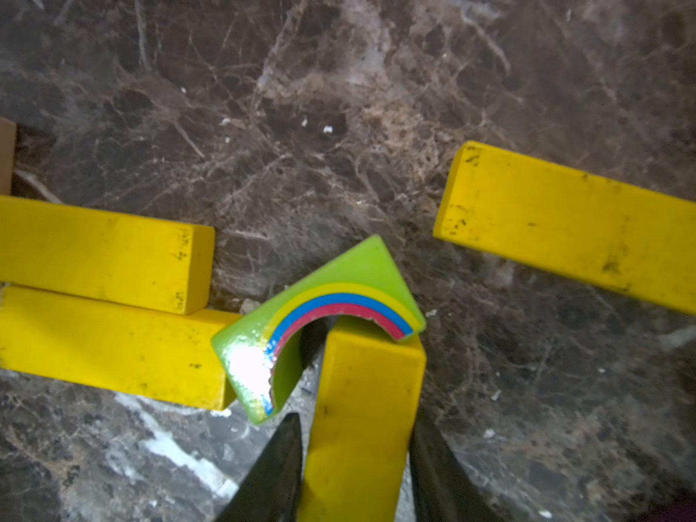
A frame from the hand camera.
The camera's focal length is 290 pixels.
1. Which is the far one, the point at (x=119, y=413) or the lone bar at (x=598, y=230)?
The point at (x=119, y=413).
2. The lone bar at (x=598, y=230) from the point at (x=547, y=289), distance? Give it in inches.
About 1.0 inches.
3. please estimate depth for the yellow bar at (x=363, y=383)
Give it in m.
About 0.082 metres.
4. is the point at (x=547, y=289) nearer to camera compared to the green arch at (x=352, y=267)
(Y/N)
N.
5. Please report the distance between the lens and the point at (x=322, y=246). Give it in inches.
About 4.4 inches.
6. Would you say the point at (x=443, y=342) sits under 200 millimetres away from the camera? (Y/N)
Y.
